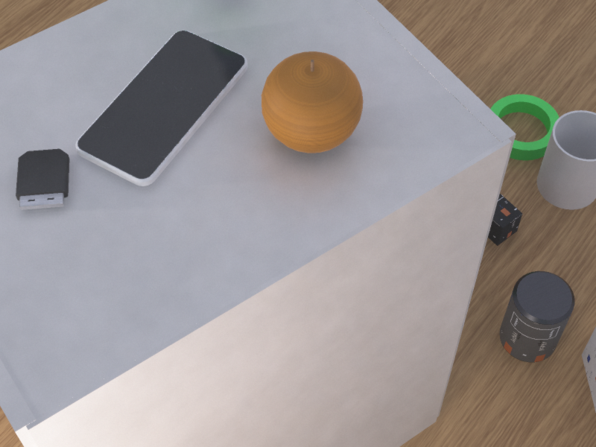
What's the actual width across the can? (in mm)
71 millimeters
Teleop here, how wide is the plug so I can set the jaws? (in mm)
38 millimeters
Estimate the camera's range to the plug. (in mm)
764 millimeters
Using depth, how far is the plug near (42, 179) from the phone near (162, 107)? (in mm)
109 millimeters
